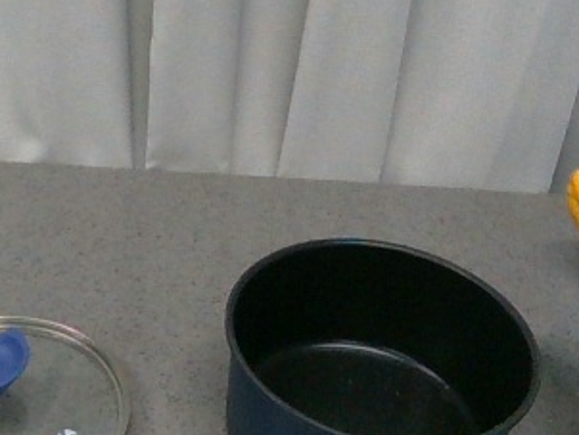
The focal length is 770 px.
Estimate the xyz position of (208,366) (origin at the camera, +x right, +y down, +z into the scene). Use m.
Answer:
(-0.055, 0.099, 0.502)

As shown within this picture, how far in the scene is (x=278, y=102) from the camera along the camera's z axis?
707mm

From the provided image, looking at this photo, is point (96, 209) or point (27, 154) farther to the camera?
point (27, 154)

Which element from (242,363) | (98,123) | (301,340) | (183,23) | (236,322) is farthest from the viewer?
(98,123)

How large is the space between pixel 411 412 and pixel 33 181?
1.314 ft

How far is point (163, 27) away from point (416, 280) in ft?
0.990

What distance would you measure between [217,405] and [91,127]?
1.078ft

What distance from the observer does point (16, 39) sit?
654 mm

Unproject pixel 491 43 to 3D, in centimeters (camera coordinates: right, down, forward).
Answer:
(17.2, -15.0, 68.6)

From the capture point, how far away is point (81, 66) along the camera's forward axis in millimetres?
661

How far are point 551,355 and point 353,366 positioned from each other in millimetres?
151

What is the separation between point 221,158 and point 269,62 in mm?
101

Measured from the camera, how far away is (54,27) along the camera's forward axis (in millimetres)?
643

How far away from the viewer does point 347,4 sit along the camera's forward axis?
0.640m

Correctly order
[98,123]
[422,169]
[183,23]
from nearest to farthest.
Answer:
[183,23] < [98,123] < [422,169]

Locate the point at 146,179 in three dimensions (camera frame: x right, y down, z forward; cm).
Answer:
(-13.4, -3.5, 70.6)

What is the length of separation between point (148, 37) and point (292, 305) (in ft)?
0.972

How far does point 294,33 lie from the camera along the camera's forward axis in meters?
0.675

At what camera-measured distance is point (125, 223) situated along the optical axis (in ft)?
2.105

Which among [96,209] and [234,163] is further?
[234,163]

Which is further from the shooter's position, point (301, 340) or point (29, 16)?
point (29, 16)

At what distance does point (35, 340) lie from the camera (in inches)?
19.76

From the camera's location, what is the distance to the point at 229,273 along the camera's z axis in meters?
0.596
